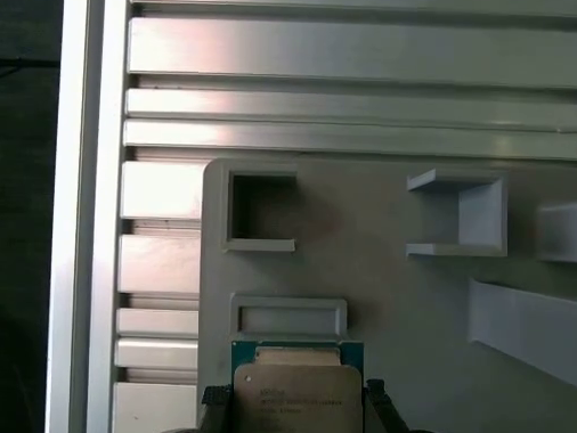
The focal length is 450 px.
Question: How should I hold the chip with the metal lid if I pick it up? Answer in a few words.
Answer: Gently, by its edges only

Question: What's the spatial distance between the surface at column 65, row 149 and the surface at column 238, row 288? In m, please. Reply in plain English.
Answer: Straight-line distance, the surface at column 65, row 149 to the surface at column 238, row 288: 0.121 m.

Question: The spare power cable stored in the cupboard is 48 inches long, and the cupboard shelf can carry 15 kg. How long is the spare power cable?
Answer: The spare power cable is 48 inches long.

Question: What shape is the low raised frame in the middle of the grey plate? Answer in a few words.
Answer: A rectangle with rounded corners

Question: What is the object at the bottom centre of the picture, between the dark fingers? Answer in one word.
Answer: Processor

